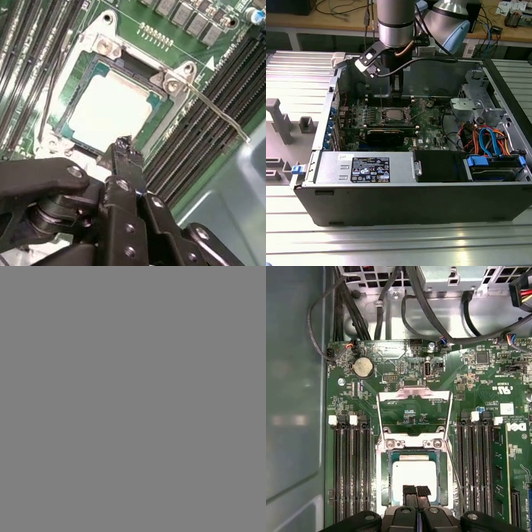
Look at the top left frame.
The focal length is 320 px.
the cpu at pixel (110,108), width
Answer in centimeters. 4.2 cm
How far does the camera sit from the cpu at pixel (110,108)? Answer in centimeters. 19.7 cm
